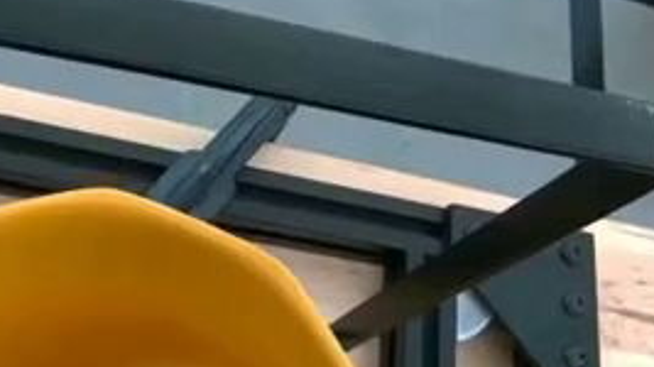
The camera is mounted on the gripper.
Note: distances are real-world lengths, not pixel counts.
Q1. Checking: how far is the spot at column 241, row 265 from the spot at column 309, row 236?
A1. 7.3 inches

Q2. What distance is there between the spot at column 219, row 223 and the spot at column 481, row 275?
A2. 5.1 inches

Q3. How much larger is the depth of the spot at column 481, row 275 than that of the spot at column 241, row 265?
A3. 2.7 inches

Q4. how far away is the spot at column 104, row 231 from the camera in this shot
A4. 4.2 inches

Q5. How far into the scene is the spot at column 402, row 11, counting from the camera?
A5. 60.0 inches

